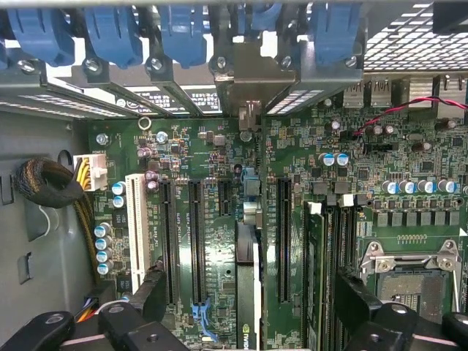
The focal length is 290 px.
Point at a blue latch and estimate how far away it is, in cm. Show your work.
Position in the image: (110, 33)
Opposite edges: (91, 42), (137, 29)
Span in pixels = sqrt((137 - 91)^2 + (42 - 29)^2) = 48 px
Actual span ≈ 1.3 cm
Distance = focal length * actual span / span in pixels = 290 * 1.3 / 48 = 7.9 cm
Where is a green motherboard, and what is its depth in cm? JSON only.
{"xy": [212, 169], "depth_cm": 20.2}
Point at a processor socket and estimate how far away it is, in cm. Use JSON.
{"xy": [410, 270], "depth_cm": 21.0}
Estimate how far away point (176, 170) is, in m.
0.202
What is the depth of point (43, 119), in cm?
16.2
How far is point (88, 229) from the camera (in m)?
0.202
